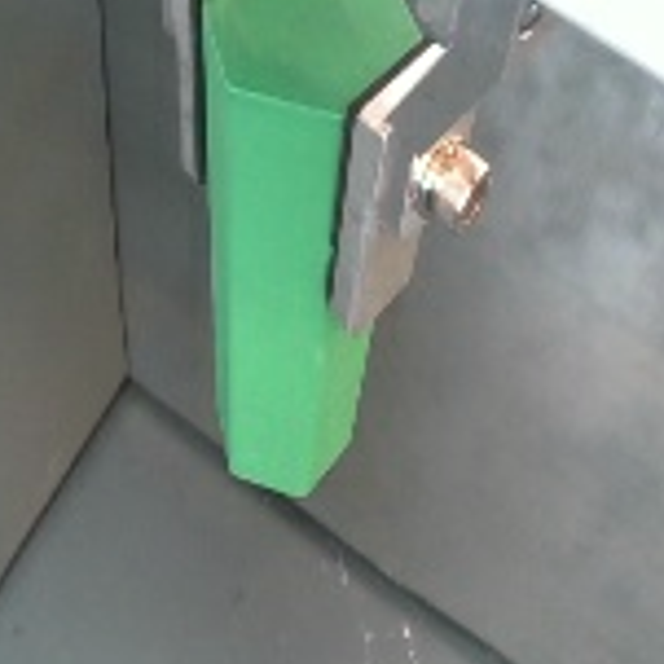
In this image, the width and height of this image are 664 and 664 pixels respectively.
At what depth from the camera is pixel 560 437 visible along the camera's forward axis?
0.995 ft

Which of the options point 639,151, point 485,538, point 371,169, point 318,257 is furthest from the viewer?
point 485,538

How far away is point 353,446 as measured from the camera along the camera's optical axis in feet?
1.060

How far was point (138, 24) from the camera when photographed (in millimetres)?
338

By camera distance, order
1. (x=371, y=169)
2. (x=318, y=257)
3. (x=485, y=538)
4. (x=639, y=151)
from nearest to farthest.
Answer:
(x=371, y=169) → (x=318, y=257) → (x=639, y=151) → (x=485, y=538)

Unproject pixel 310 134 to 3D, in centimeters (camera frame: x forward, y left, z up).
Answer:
(12.9, 0.4, 2.8)

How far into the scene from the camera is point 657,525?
29.7cm

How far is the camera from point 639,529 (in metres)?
0.299

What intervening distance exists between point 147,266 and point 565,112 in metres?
0.200

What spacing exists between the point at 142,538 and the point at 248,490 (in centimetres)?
5.5

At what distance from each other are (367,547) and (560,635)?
0.087 metres

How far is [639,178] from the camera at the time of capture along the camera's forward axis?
0.292m

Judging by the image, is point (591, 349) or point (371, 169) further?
point (591, 349)

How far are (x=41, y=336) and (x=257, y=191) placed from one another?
215 millimetres

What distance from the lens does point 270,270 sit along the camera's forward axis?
0.153 metres

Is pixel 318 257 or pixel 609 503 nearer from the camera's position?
pixel 318 257

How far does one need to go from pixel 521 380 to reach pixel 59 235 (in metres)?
0.219

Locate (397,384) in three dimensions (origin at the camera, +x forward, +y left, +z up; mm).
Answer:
(317, -29, -18)

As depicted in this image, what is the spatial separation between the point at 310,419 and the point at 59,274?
200mm

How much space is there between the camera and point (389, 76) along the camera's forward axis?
0.426 ft

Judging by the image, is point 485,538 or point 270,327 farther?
point 485,538

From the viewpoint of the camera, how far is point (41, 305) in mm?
315

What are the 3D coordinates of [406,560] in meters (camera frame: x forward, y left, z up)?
(0.321, -0.034, -0.079)
